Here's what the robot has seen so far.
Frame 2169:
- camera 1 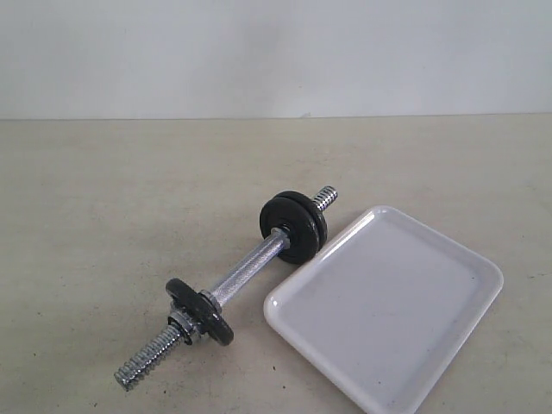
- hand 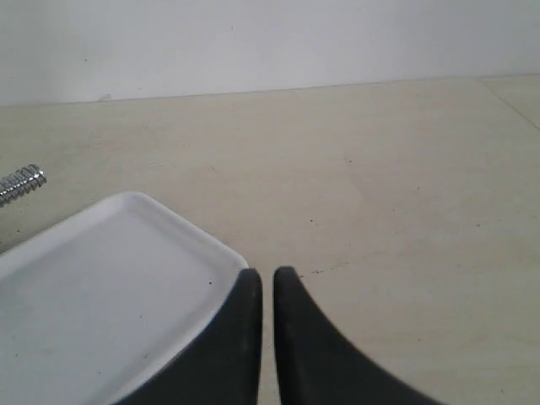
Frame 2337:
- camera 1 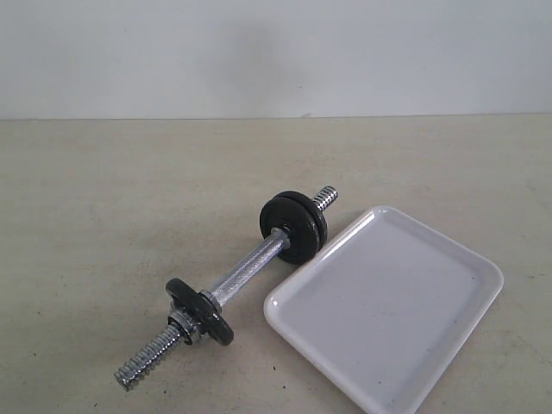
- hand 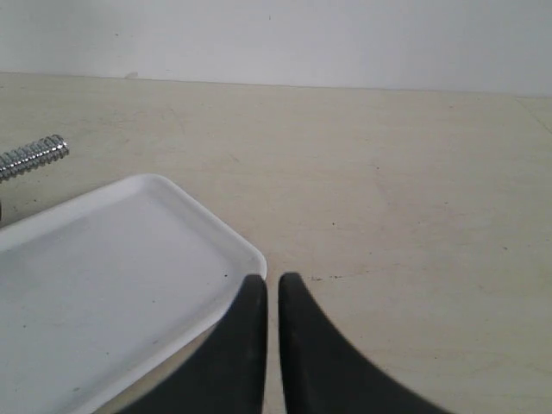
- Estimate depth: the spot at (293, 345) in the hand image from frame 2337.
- Close to 8.2 centimeters.
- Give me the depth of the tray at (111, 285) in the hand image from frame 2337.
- The depth is 34.8 centimeters.
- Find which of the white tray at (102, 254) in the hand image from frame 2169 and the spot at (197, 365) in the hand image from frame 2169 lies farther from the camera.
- The farther one is the white tray at (102, 254) in the hand image from frame 2169.
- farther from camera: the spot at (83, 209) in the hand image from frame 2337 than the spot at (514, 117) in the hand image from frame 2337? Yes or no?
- no
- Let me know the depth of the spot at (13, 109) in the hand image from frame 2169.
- Somewhere near 68.3 centimeters.
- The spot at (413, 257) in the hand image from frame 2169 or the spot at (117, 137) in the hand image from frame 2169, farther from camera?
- The spot at (117, 137) in the hand image from frame 2169 is the farther one.
